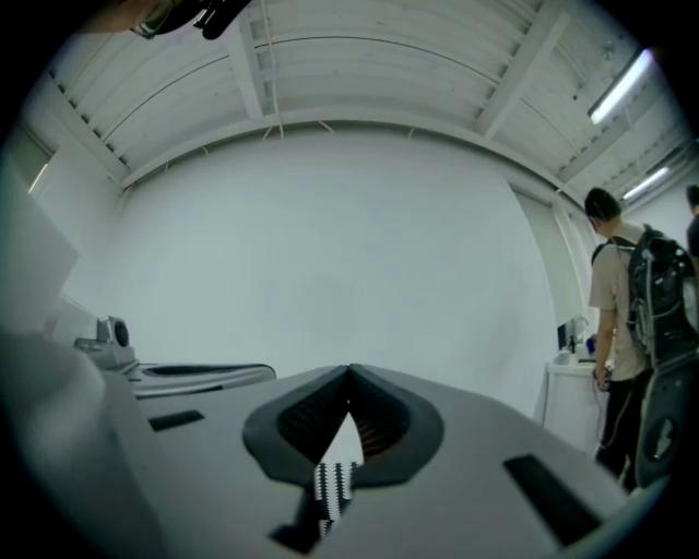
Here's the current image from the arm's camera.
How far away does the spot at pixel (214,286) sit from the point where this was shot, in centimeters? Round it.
70 cm.
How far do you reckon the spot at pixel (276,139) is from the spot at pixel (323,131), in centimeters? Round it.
37 cm.
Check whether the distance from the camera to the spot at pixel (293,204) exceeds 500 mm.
Yes.
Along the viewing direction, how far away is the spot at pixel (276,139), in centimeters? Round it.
99 cm.
